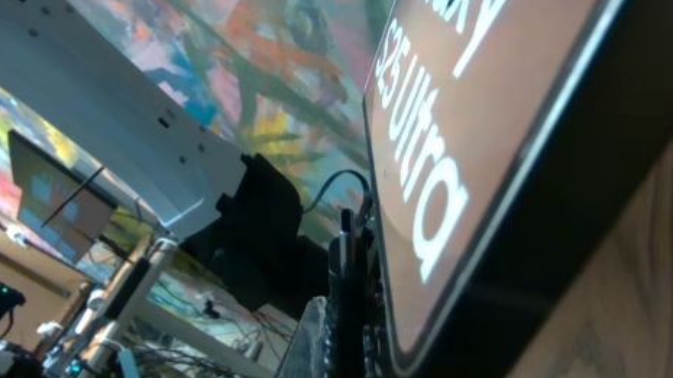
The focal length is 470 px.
how far away is pixel 254,103 from the camera in this shot
1) 46.9 inches
2) 12.3 inches
3) 19.2 inches
4) 30.0 inches
1) 46.9 inches
Range to pixel 128,31?
1) 72.5 inches
2) 45.2 inches
2) 45.2 inches
quick q: pixel 649,377 under 18 inches from the cam?
1) No
2) Yes
2) Yes
Is pixel 154,12 less than 80 inches from the camera?
1) Yes
2) No
1) Yes
What is the Euclidean distance between pixel 154,12 and pixel 659,257?
1) 91.9 inches
2) 43.5 inches
2) 43.5 inches
How far does pixel 382,357 sit from pixel 254,103?
1) 82.8 inches
2) 46.0 inches
2) 46.0 inches
Please report the distance between the lens and pixel 22,361.
1) 102.7 inches
2) 49.0 inches
2) 49.0 inches
Tell which is farther away: pixel 659,257 or pixel 382,357.
1) pixel 382,357
2) pixel 659,257
2) pixel 659,257
